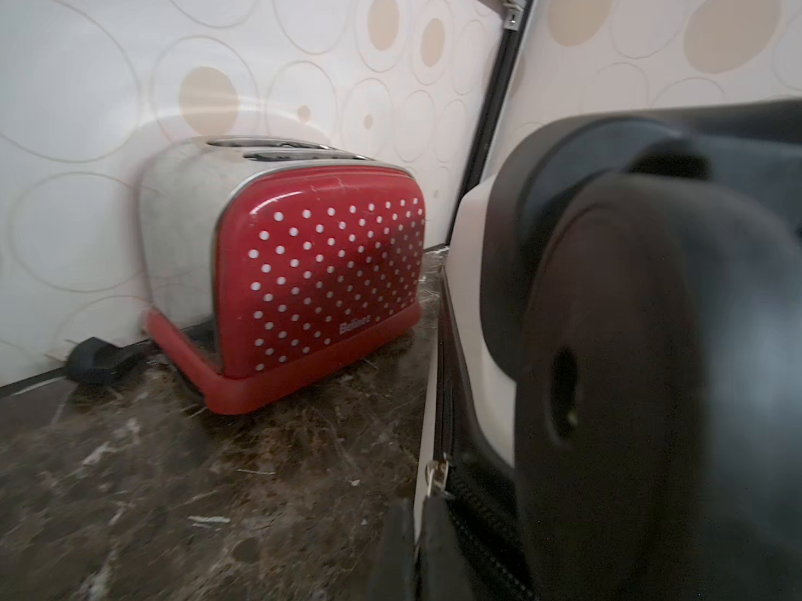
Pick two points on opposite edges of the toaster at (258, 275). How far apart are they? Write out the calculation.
True size ≈ 27.5 cm
Endpoints: (147, 277), (419, 273)
Apparent size = √((419 - 147)² + (277 - 273)²) = 272 px
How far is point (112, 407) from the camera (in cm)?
30.2
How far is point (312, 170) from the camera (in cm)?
29.8
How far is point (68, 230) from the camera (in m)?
0.315
